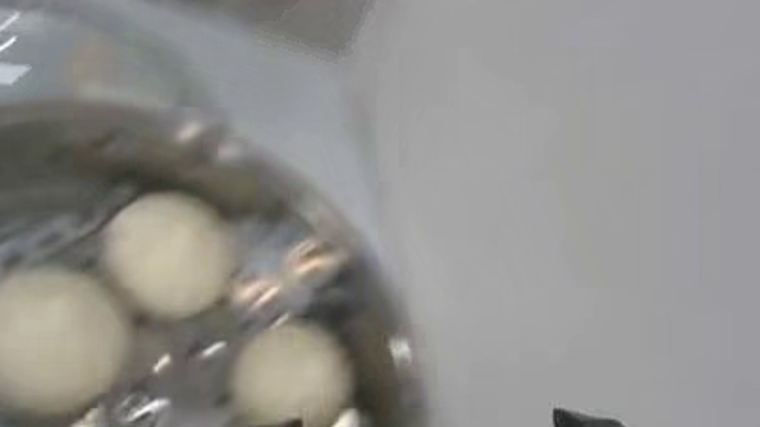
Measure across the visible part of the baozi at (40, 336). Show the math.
True size: about 7.4 cm
Edge pixels: (0, 282), (90, 402)
Size in pixels = sqrt((90 - 0)^2 + (402 - 282)^2) = 150 px
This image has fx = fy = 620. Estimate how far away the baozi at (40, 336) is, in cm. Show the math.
Depth = focal length * true size / size in pixels = 620 * 7.4 / 150 = 30.6 cm
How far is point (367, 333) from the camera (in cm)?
41.6
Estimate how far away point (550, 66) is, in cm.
60.5
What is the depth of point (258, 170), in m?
0.395
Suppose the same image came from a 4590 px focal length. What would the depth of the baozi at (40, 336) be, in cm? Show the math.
Depth = focal length * true size / size in pixels = 4590 * 7.4 / 150 = 226.4 cm
